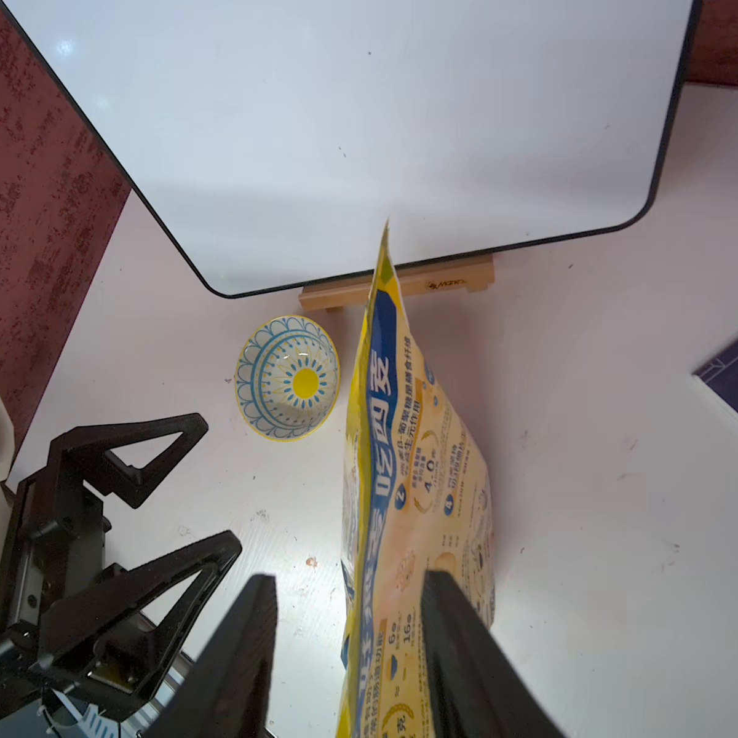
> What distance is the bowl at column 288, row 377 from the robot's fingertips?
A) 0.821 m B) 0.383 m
B
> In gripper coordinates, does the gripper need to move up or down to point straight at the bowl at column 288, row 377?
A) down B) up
A
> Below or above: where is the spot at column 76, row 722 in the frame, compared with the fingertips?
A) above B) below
B
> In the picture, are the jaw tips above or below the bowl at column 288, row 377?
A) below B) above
A
